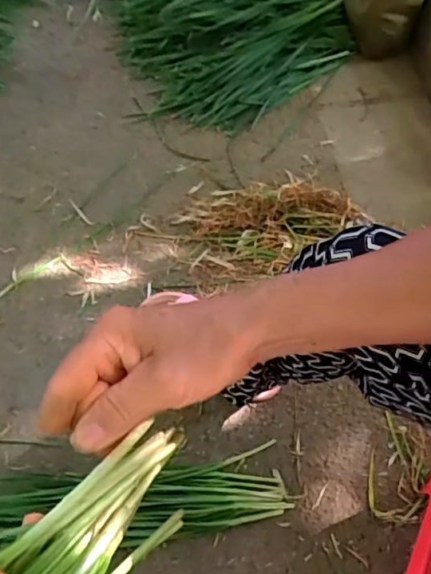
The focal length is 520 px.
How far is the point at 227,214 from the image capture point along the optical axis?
891 millimetres

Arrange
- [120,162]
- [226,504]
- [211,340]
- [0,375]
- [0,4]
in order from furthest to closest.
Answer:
[0,4] > [120,162] > [0,375] > [226,504] > [211,340]

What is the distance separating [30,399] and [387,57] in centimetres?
96.7

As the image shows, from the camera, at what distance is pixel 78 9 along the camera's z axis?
4.118 feet

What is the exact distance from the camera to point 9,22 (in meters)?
1.218

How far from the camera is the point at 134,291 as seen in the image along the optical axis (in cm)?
85.1

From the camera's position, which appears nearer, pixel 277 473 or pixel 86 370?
pixel 86 370

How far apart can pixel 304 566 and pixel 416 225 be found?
1.913 feet

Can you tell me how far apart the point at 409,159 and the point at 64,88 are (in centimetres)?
70.1

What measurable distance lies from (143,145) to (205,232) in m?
0.243

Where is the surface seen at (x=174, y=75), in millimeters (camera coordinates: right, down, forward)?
(-79, -422, 1095)

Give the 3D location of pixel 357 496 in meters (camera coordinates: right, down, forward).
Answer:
(0.193, 0.285, 0.681)

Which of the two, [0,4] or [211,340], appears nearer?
[211,340]

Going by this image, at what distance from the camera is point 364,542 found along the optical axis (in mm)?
652

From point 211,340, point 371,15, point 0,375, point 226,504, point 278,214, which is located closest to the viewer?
point 211,340

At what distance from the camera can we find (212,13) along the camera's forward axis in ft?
3.727

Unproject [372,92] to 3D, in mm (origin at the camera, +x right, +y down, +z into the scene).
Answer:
(322, -396, 1078)

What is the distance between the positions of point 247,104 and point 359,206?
0.334 meters

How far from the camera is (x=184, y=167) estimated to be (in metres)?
0.991

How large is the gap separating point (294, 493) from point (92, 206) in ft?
1.910

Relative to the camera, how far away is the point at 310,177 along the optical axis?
35.39 inches

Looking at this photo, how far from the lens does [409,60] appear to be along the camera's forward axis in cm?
106.4

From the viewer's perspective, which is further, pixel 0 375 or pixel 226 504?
pixel 0 375
